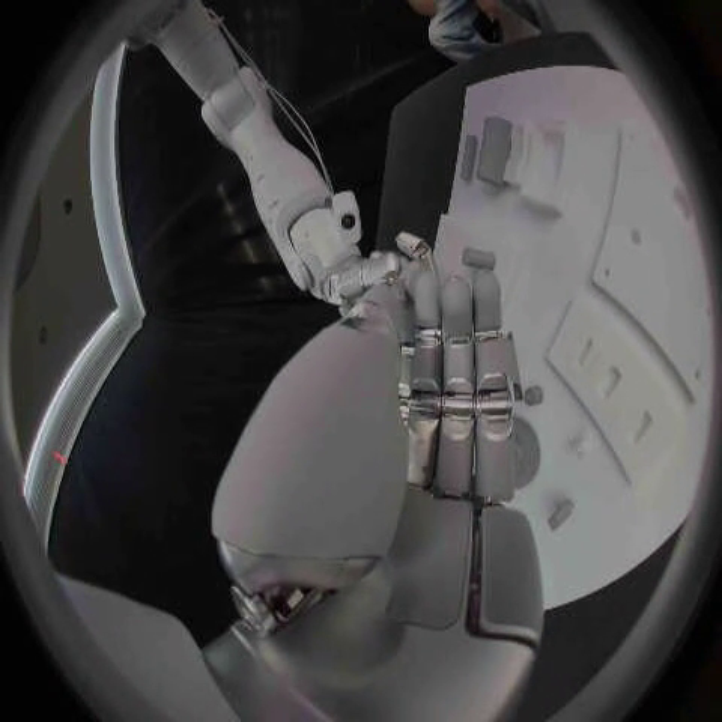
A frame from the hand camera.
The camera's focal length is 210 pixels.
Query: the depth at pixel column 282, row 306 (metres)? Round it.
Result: 1.46 meters
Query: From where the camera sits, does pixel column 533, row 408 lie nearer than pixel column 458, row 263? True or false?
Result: true
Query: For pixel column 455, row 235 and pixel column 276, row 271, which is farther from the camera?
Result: pixel column 276, row 271
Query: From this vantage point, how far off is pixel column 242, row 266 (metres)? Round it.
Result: 1.16 meters
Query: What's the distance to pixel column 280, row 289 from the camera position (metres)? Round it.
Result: 1.38 meters
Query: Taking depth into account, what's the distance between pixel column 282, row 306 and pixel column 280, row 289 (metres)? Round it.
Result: 0.11 meters
